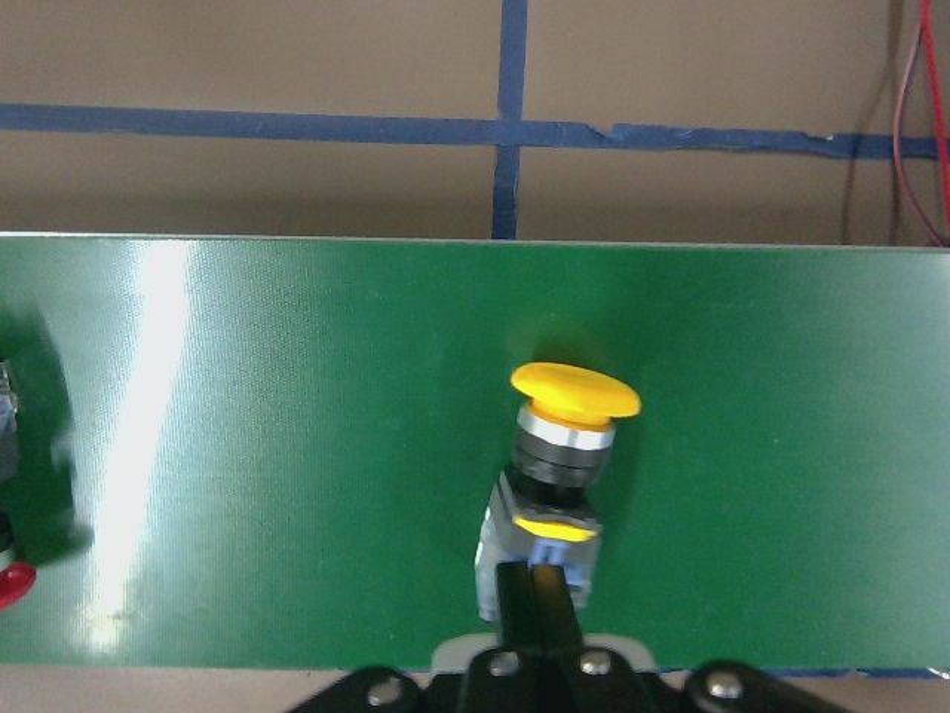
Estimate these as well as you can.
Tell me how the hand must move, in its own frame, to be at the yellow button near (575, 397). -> 0.018 m right, 0.041 m up and 0.055 m forward
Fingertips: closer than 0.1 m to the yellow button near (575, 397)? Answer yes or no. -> Yes
